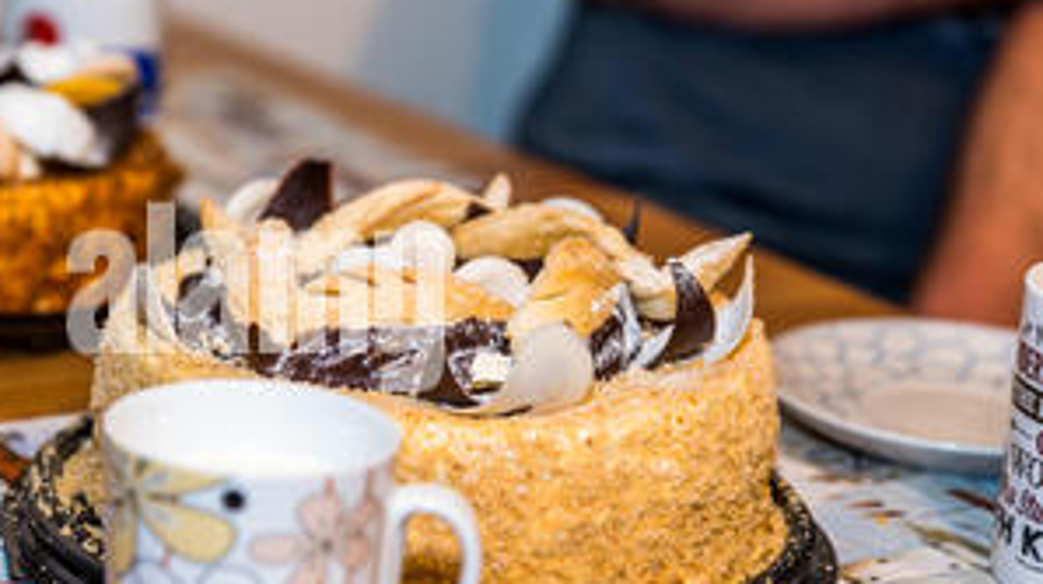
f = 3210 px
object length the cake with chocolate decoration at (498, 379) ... 0.219 metres
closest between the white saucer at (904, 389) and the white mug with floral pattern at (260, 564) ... the white mug with floral pattern
